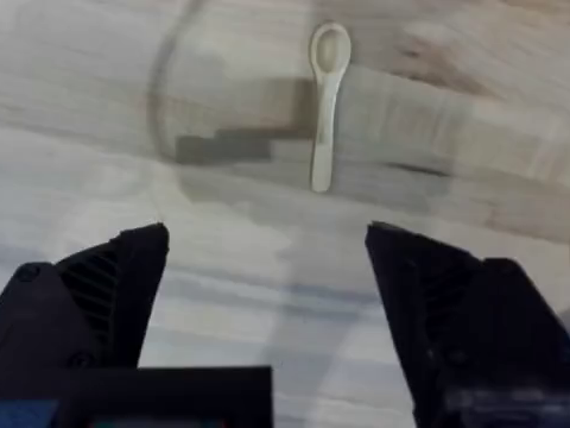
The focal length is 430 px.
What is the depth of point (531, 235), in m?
0.341
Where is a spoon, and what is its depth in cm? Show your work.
Pixel: (325, 101)
Edge pixels: (330, 23), (330, 188)
Apparent span = 188 - 23 = 165 px
Physical span ~ 11.1 cm
Distance from the camera = focal length * physical span / apparent span = 430 * 11.1 / 165 = 28.9 cm
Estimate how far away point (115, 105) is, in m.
0.287
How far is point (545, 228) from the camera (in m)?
0.339
